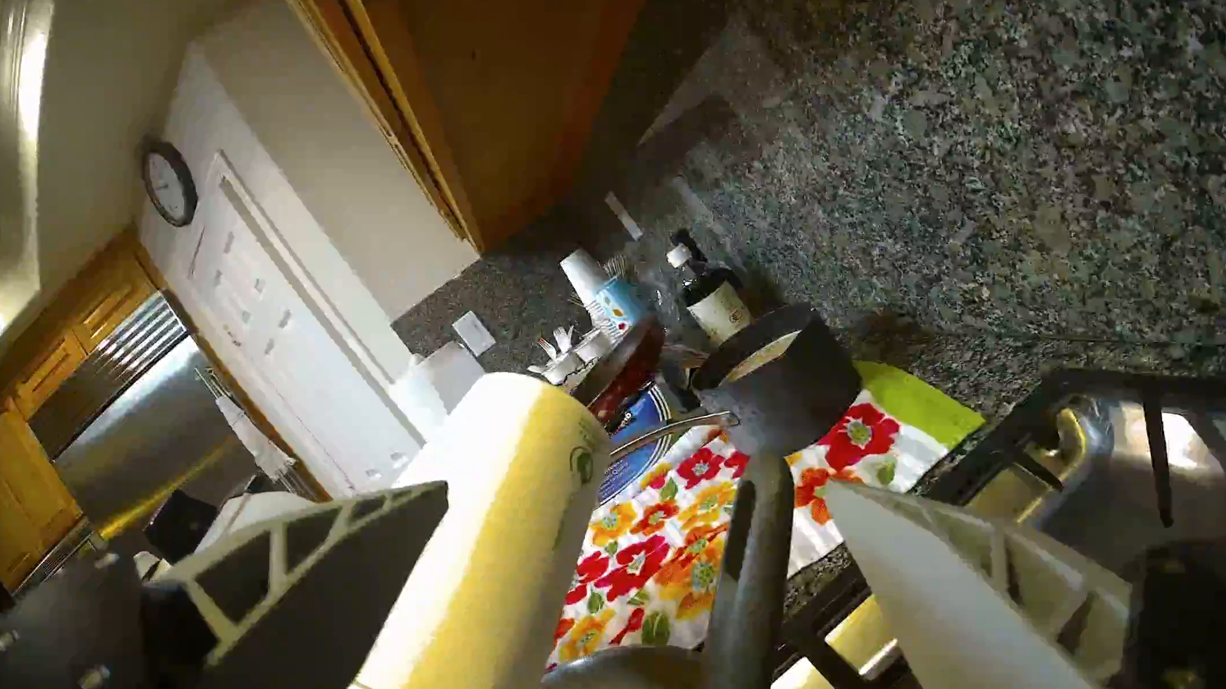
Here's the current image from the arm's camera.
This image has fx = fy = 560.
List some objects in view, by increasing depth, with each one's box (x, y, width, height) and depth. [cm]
metal cooking pot: [610, 304, 252, 157], 49.3 cm
floral dish towel: [549, 364, 434, 305], 50.9 cm
blue plate: [599, 383, 74, 122], 67.2 cm
dark glass bottle: [667, 230, 85, 115], 75.7 cm
round wall clock: [142, 140, 55, 87], 166.6 cm
white door: [191, 188, 227, 304], 175.5 cm
stainless steel refrigerator: [30, 293, 229, 290], 195.8 cm

